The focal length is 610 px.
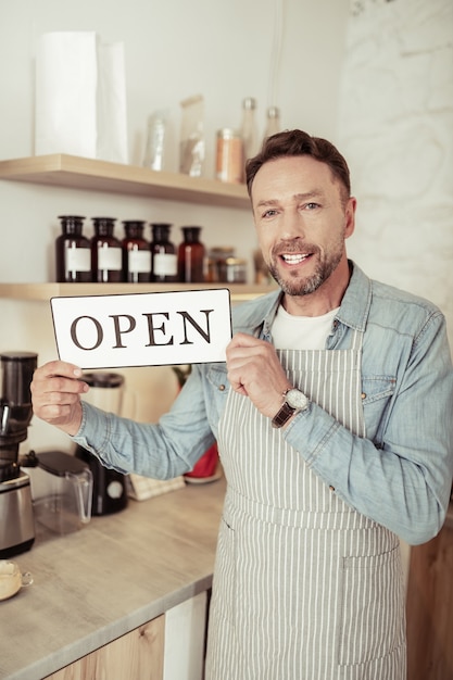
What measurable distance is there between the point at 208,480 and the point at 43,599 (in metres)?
0.81

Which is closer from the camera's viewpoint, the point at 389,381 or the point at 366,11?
the point at 389,381

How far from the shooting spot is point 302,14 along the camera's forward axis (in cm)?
233

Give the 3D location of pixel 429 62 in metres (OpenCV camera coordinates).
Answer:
(0.72, -0.99, 2.17)

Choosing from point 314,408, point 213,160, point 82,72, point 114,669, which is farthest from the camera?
point 213,160

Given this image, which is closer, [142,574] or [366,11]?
[142,574]

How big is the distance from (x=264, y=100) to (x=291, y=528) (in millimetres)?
1684

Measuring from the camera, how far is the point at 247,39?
85.1 inches

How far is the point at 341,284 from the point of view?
1.23 metres

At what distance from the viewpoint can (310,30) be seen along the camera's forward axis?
2.36 m

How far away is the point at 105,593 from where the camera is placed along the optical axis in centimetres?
127

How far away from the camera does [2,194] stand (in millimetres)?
1586

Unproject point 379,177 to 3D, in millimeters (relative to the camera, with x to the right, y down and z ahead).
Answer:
(588, -624, 2344)

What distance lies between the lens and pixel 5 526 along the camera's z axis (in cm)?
137

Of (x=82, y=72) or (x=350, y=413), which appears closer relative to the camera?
(x=350, y=413)

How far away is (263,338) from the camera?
1.29 meters

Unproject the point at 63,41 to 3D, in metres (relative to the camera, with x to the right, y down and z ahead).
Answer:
(-0.40, -0.72, 1.48)

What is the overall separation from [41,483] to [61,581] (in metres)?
0.37

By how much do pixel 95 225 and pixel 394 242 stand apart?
1199mm

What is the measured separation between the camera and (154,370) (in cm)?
204

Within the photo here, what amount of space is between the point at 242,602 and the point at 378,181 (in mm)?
1703

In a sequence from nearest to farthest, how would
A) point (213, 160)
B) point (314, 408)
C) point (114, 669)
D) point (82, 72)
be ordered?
point (314, 408) → point (114, 669) → point (82, 72) → point (213, 160)

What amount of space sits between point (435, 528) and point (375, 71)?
1917 millimetres
